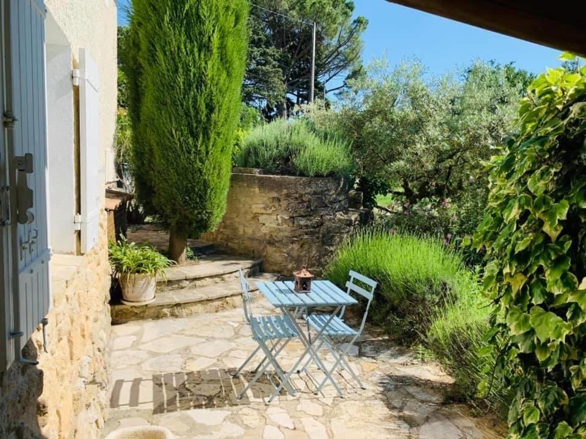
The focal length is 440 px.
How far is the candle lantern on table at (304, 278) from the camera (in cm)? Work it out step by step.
Edges: (303, 267), (303, 292)
Actual size ≈ 23.0 cm
Size in pixels = 292 − 267 = 25 px
Distance = focal length × actual size / size in pixels = 440 × 23.0 / 25 = 404.8 cm
